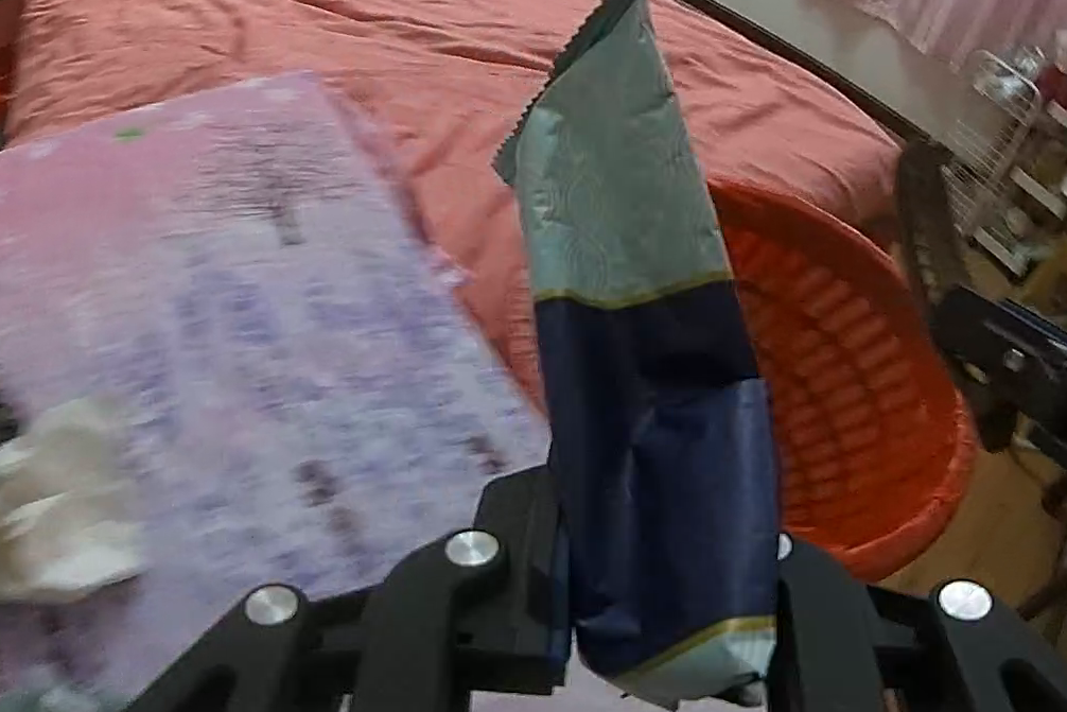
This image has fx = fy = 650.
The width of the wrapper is 0.028 meters.
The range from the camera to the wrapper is 0.082 meters.
